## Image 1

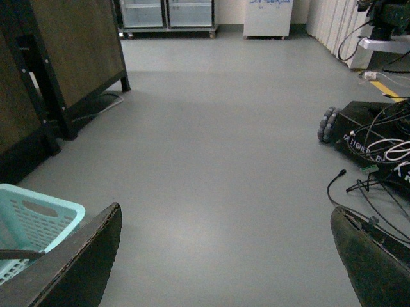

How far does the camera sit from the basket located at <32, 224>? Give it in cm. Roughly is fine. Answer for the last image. about 61 cm
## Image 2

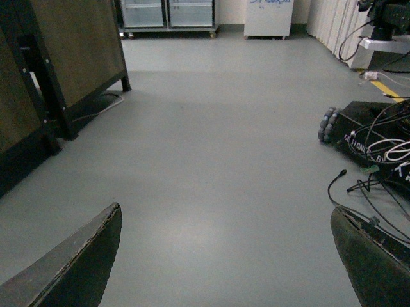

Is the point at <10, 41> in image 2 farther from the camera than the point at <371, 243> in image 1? yes
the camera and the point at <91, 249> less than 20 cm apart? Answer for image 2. yes
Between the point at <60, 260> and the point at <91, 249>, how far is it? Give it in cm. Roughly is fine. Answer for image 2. about 1 cm
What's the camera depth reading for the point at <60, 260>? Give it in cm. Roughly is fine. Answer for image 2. about 7 cm
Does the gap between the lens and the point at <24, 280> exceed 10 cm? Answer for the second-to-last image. no
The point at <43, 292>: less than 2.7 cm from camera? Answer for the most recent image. no
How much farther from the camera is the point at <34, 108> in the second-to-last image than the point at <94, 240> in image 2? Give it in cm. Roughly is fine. 88 cm
